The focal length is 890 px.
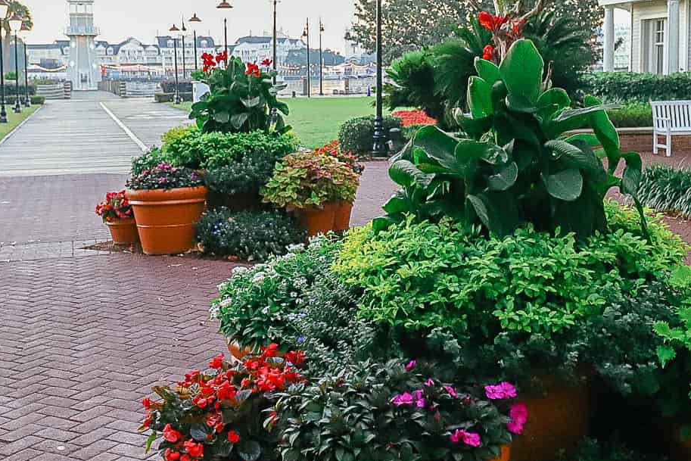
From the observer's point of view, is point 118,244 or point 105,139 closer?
point 118,244

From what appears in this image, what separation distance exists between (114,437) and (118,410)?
1.17 feet

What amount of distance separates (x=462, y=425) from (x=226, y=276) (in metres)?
5.44

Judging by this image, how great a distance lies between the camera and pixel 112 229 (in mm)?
9620

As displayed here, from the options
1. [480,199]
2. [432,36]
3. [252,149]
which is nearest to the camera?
[480,199]

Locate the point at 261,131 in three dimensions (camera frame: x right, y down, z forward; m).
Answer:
(-0.96, -1.15, 10.27)

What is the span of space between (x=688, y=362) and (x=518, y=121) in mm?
1104

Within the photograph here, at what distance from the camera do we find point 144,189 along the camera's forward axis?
9.05m

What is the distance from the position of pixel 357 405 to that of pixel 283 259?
5.67ft

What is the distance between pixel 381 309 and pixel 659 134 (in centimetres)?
1540

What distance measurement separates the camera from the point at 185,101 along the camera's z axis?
55948 millimetres

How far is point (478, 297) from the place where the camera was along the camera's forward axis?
10.5 ft

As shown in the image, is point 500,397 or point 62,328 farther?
point 62,328

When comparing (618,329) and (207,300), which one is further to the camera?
(207,300)

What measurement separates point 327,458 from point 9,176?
52.1 ft

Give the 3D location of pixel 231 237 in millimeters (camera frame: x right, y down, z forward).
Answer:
(-1108, 57, 8780)

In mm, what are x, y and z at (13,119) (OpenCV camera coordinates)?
(-14095, -4776, 38340)

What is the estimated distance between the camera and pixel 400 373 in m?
2.93

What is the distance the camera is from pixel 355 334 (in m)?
3.30

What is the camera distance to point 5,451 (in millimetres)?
4407

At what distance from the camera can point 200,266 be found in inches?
335

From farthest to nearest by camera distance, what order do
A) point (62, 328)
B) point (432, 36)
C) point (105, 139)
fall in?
point (432, 36)
point (105, 139)
point (62, 328)

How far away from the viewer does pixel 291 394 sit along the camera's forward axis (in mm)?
3059
